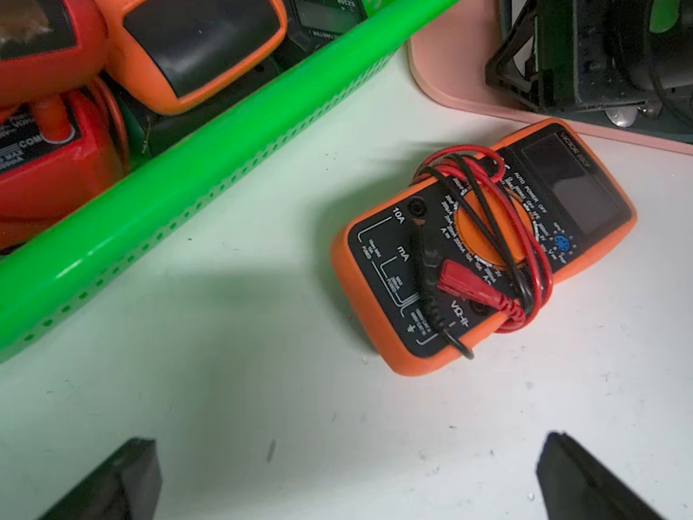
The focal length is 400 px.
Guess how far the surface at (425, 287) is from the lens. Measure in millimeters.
The camera is 182 millimeters from the surface at (425, 287).
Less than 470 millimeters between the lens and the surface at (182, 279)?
Yep
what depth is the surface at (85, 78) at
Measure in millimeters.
The camera is 130 millimeters from the surface at (85, 78).
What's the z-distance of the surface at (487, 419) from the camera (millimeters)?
The camera is 209 millimeters from the surface at (487, 419).
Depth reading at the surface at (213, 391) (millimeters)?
Its depth is about 184 millimeters.
